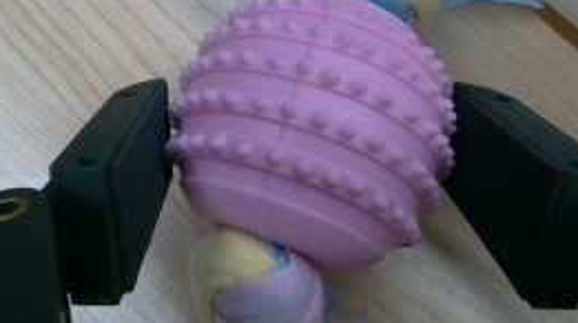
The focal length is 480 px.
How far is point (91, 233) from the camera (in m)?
0.07
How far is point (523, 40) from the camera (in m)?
0.14
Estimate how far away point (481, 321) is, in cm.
11.8
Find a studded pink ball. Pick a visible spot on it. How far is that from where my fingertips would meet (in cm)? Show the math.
Where the fingertips would meet: at (307, 127), depth ≈ 11.2 cm
Studded pink ball: at (313, 118), depth ≈ 6.9 cm
Forward = object depth - fingertip depth = 6.9 - 11.2 = -4.3 cm
Right of the fingertips ≈ -0.3 cm
Down from the fingertips ≈ -0.4 cm
Total distance = sqrt(forward^2 + right^2 + down^2) = sqrt((-4.3)^2 + (-0.3)^2 + (-0.4)^2) = 4.3 cm
